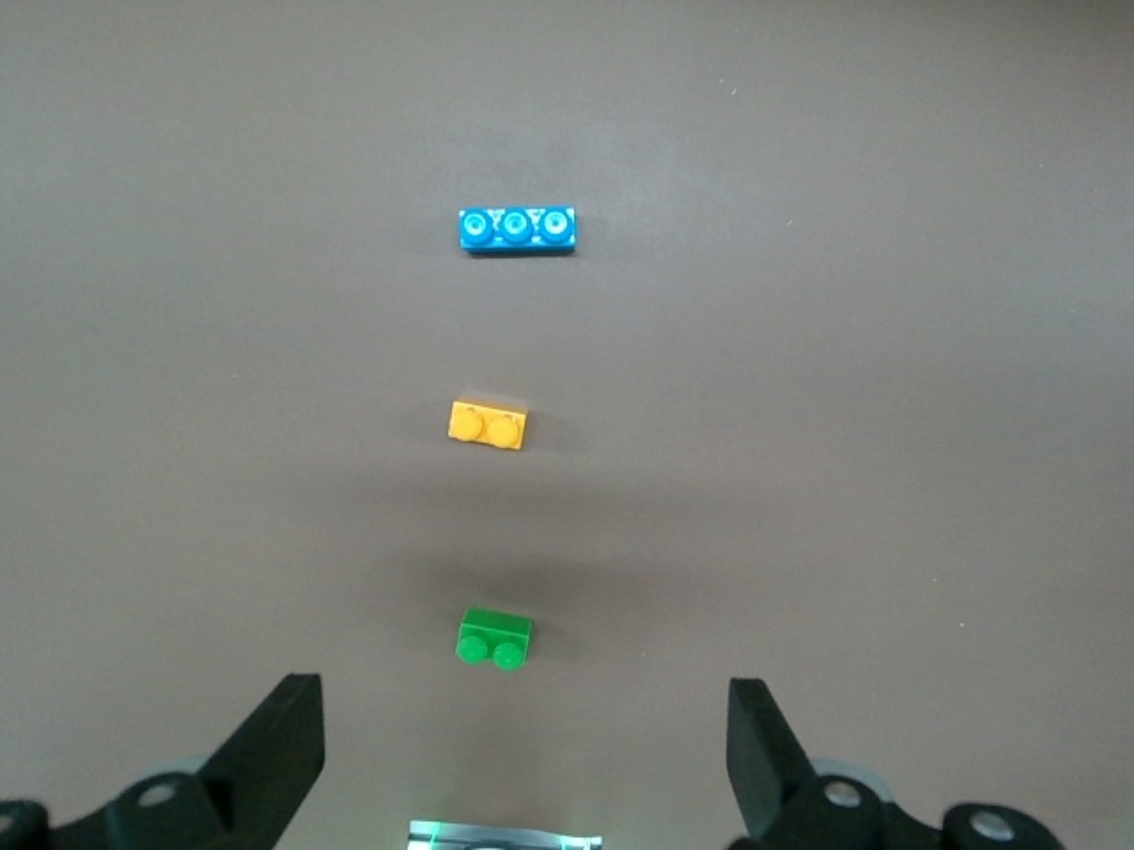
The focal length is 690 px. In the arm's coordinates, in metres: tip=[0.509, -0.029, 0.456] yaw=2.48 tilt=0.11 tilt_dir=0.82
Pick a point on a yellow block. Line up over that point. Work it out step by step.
Yellow block: pixel (473, 424)
Where the gripper would land: (565, 403)
Gap right in the image ~ -0.075 m
Gap up in the image ~ -0.009 m
Image right, in the arm's axes = (cos(yaw), sin(yaw)) = (cos(2.48), sin(2.48)) = (-0.789, 0.614)
Image up, in the arm's axes = (-sin(yaw), cos(yaw)) = (-0.614, -0.789)
Move = gap right * image right + gap up * image up = -0.075 * (-0.789, 0.614) + (-0.009) * (-0.614, -0.789) = (0.065, -0.039) m
Goal = tip + move = (0.509, -0.029) + (0.065, -0.039) = (0.574, -0.068) m
Length of the move = sqrt(0.065**2 + (-0.039)**2) = 0.076 m
Already lined up (within 0.02 m)? 0.076 >= 0.02, so no
